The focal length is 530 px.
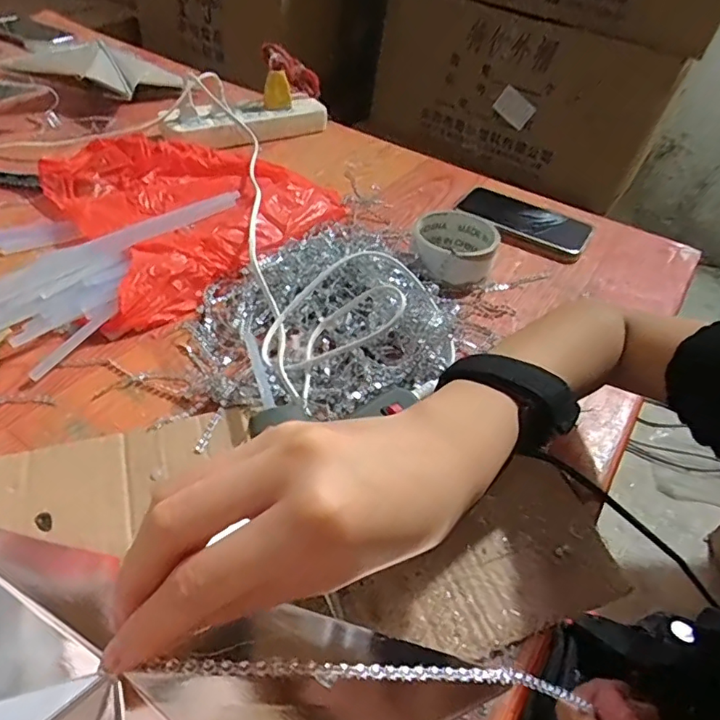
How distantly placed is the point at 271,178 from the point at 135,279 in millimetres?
242

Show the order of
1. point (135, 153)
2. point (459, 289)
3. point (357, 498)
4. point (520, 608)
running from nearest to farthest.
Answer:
point (357, 498) < point (520, 608) < point (459, 289) < point (135, 153)

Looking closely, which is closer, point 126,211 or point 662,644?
point 662,644

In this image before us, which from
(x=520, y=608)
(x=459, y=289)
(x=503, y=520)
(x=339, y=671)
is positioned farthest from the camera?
(x=459, y=289)

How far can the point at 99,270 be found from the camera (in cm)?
45.5

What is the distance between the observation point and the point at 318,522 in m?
0.150

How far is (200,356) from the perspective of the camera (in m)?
0.415

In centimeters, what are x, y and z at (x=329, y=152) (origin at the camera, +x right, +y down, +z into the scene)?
(-4.3, -29.9, 76.4)

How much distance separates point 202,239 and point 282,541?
0.394 metres

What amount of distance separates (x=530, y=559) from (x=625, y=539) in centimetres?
109.6

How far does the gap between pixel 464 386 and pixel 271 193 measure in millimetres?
393

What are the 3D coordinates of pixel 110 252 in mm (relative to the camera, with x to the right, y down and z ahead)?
(-223, -96, 474)

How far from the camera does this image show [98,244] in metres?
0.485

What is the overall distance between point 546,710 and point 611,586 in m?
0.162

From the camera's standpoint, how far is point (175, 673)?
17.0 cm

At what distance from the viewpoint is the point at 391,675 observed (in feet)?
0.617

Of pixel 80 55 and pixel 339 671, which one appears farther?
pixel 80 55

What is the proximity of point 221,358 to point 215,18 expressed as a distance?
5.973ft

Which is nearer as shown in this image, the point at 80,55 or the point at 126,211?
the point at 126,211

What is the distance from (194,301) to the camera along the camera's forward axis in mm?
458

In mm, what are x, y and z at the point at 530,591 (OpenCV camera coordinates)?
(96, 130, 297)

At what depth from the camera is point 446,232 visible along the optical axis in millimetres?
567

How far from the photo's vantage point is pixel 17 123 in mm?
724
